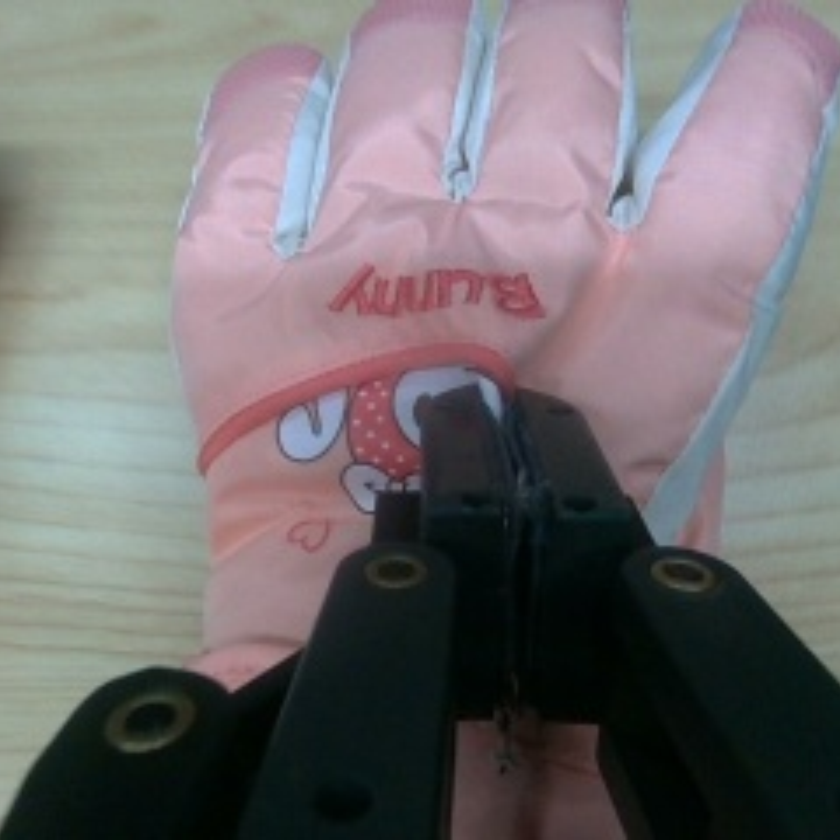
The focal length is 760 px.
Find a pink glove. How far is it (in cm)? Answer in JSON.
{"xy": [442, 236], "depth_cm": 12.9}
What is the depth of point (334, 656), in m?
0.062
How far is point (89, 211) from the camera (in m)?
0.194
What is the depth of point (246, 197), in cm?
13.8
